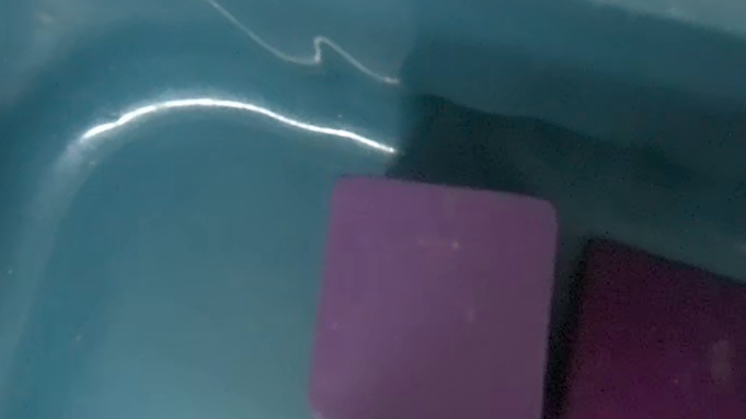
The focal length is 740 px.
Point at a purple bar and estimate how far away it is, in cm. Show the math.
Pixel: (431, 346)
Edges: (320, 300), (548, 328)
Apparent size = √((548 − 320)² + (328 − 300)²) = 230 px
Physical size ≈ 2.9 cm
Distance = focal length × physical size / apparent size = 740 × 2.9 / 230 = 9.3 cm
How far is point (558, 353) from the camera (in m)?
0.109
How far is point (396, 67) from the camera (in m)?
0.105
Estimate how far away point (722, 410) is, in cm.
9.7
